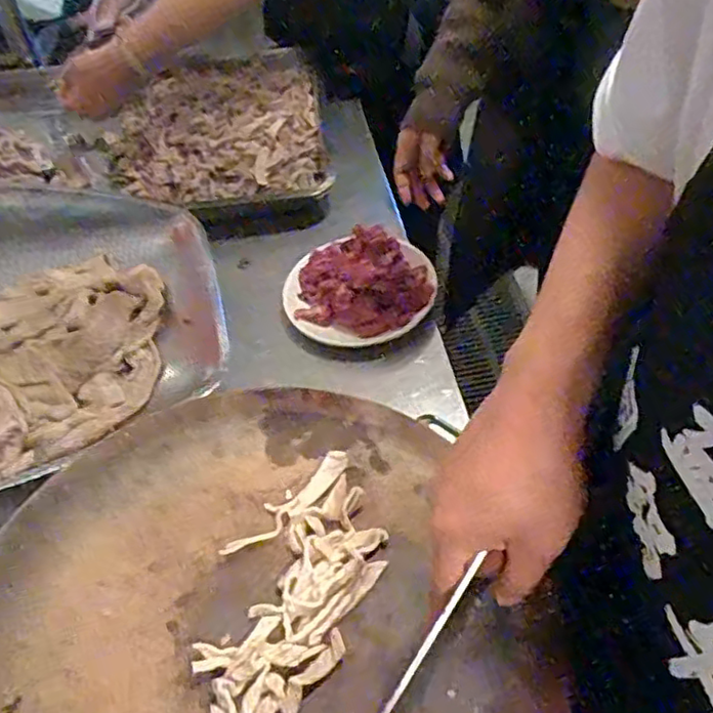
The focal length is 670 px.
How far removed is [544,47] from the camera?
2.472ft

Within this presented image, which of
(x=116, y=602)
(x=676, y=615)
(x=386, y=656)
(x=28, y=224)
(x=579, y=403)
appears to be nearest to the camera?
(x=676, y=615)

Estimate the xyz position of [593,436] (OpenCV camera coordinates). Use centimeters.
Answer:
(11.2, 3.8, 31.9)

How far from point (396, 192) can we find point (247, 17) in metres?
0.317

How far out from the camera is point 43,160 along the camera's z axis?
0.898 m

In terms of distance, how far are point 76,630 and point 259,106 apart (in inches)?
26.14

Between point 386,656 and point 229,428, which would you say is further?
point 229,428

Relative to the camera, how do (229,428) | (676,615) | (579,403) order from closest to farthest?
(676,615) < (579,403) < (229,428)

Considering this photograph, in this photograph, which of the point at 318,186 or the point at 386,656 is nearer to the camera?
the point at 386,656

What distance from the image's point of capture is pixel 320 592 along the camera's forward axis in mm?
459

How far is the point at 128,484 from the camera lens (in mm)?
534

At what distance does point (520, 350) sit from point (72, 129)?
83.3cm

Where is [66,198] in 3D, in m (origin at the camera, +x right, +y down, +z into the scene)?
(-0.331, -0.181, 0.769)

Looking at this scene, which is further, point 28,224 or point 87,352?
point 28,224

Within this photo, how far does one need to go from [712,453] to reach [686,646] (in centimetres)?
8.5

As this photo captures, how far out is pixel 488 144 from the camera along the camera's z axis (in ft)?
2.714

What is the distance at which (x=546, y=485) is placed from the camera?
1.061 ft

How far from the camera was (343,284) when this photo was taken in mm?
697

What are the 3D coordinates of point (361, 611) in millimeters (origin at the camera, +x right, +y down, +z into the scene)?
(3, 171, 454)

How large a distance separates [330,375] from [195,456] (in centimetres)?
18.0

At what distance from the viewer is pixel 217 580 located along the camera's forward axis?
479 mm

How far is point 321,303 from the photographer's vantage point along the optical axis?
707mm

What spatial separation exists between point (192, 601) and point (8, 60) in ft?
2.923
